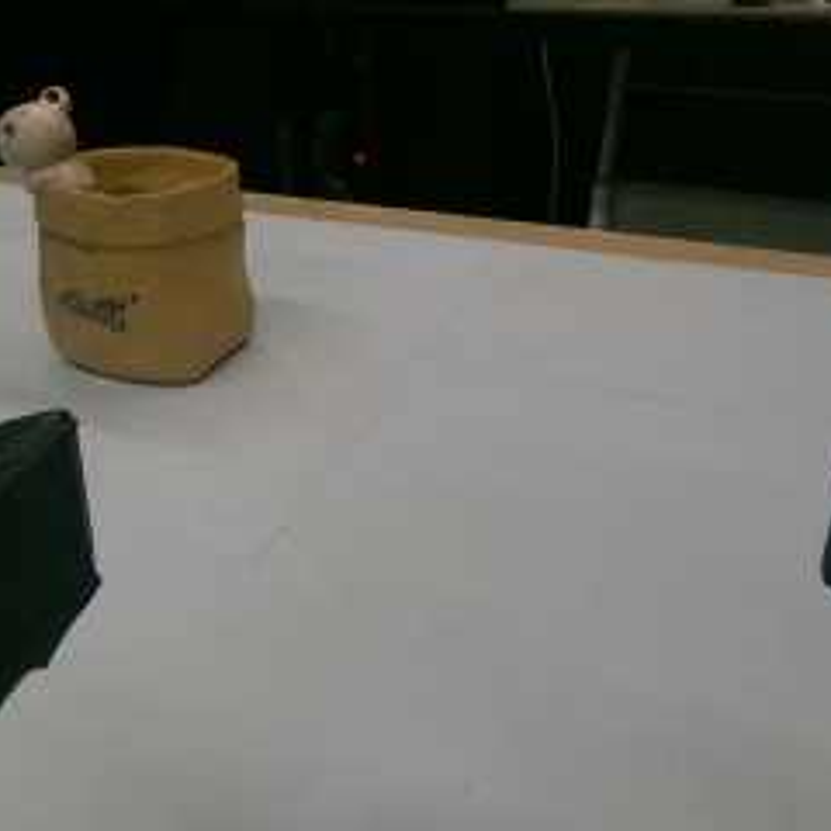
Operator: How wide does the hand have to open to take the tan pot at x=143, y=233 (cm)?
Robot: I'd put it at 7.8 centimetres.
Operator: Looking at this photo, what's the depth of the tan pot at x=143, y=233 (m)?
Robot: Maybe 0.265 metres.
